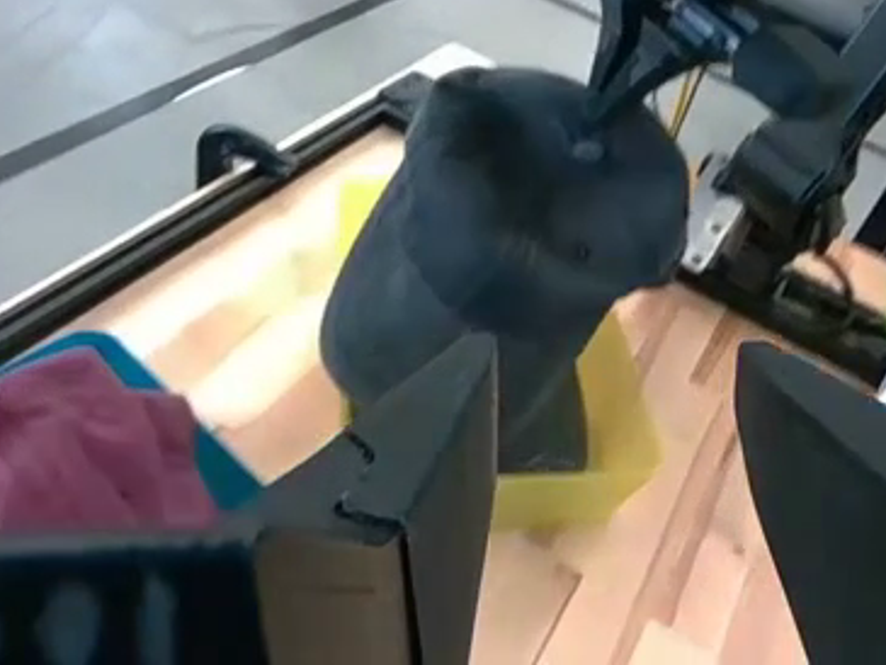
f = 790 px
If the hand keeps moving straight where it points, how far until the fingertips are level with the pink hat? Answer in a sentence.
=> Counting only the direction the gripper points, the pink hat is ahead of the jaw tips by 14.5 cm.
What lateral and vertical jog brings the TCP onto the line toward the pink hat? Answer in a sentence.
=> Depth aside, aligning with the pink hat needs a move of 19.7 cm to the left and 11.7 cm down.
